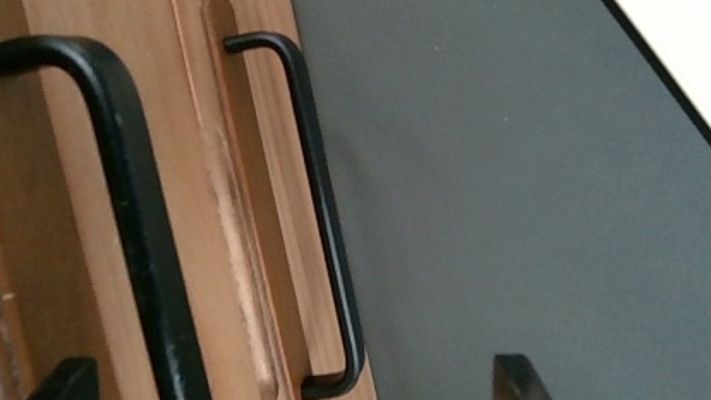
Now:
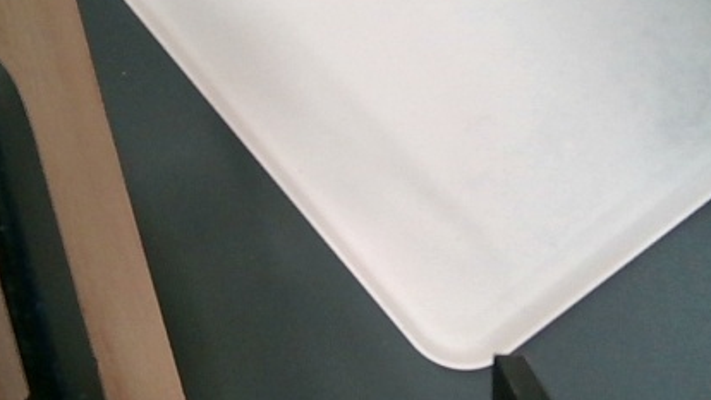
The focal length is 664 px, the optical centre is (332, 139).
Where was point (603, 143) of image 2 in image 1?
out of view
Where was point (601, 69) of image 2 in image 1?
out of view
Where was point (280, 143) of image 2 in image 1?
[664, 31]
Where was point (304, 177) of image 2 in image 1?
[686, 68]
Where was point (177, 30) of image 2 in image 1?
out of view
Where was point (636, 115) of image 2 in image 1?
out of view
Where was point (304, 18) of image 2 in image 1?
out of view
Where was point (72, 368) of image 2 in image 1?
on the gripper
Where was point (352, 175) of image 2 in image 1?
out of view
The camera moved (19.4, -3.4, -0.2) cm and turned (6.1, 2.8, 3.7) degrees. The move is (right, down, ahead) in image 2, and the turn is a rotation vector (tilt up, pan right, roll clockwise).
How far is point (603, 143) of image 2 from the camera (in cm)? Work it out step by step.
In image 1: out of view, so can't triangulate
Depth by eye ≈ 35.0 cm
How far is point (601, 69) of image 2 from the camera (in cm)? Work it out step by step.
In image 1: out of view, so can't triangulate
Depth by eye ≈ 34.8 cm
